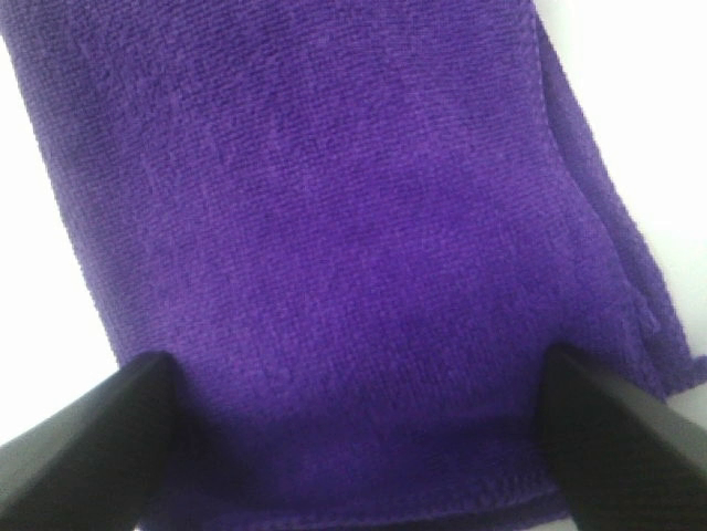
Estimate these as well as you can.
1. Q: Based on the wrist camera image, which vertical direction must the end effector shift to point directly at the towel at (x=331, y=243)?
Up.
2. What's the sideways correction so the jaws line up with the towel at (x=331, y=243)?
0.4 centimeters left.
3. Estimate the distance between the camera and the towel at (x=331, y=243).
About 10.8 centimeters.
